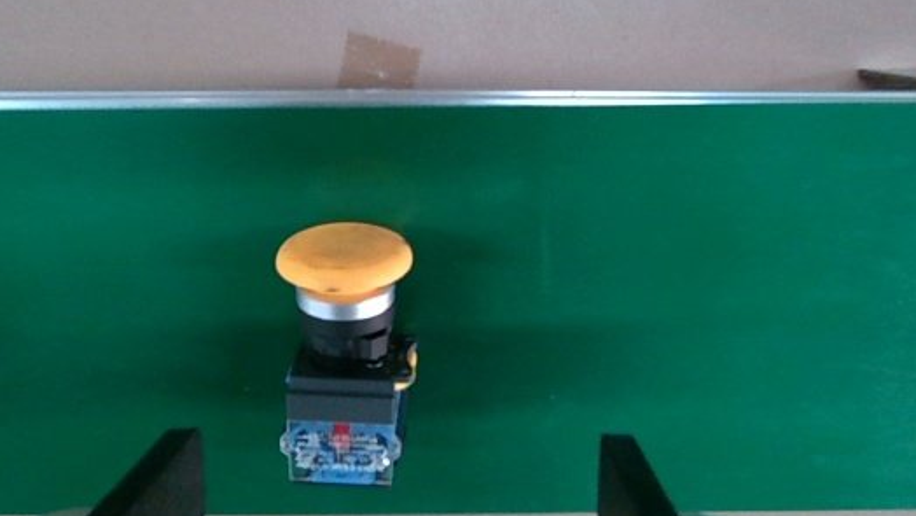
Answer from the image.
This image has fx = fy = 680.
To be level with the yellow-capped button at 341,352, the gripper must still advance 3.3 cm.
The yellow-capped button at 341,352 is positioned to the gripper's left.
